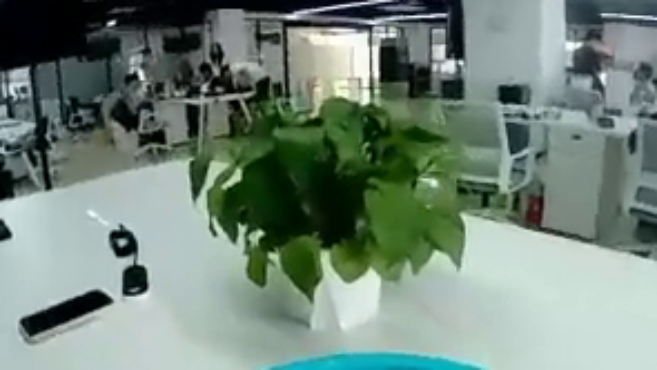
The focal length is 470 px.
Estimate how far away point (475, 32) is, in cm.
517.7
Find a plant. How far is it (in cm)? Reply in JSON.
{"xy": [350, 183], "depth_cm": 54.9}
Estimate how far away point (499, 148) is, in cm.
276.2
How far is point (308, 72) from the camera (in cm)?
598.9
